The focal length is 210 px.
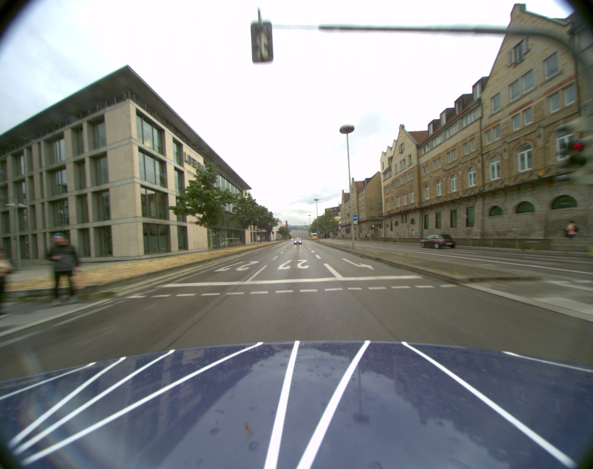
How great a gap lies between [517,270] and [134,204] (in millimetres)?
26522

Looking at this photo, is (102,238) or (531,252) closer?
(531,252)

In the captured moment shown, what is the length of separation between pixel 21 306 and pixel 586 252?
83.0ft

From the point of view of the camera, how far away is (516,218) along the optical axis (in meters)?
19.7

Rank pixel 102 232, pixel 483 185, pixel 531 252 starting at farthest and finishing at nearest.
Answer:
pixel 483 185, pixel 102 232, pixel 531 252

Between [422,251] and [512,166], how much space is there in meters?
12.5

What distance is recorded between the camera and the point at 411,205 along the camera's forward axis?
1473 inches

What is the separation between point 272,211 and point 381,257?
137 ft

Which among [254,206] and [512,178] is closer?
[512,178]

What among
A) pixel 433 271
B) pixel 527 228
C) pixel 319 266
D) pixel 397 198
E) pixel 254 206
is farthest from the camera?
pixel 397 198

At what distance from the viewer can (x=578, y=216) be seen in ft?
50.2

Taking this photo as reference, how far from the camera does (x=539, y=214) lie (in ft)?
58.3

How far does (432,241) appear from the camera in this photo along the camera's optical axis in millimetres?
21503

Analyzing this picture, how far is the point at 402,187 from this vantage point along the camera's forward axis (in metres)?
40.1

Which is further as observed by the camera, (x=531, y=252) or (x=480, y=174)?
(x=480, y=174)

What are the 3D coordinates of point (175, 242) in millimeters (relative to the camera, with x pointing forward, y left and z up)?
(24857, 14573, -663)

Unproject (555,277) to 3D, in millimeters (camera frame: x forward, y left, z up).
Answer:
(7139, -8842, -1393)

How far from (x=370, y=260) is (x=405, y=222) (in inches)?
1210

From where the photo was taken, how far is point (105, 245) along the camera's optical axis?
21.8 metres

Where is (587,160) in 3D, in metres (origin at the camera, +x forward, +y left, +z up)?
(3.95, -5.50, 1.44)

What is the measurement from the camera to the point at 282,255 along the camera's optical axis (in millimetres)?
19797

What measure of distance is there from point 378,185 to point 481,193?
1719 inches

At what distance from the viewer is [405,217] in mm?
39350
